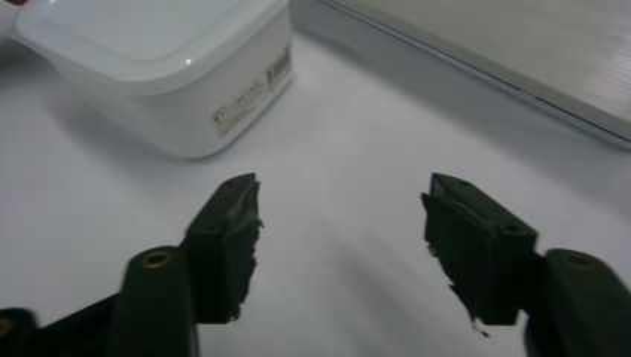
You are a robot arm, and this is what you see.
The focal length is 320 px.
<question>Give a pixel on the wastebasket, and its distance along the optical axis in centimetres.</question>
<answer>can't see any wastebasket</answer>
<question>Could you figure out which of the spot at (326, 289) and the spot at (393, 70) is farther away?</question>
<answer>the spot at (393, 70)</answer>
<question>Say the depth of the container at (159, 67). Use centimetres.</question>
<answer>13.1 cm</answer>
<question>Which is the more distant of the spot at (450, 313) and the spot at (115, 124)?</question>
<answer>the spot at (115, 124)</answer>
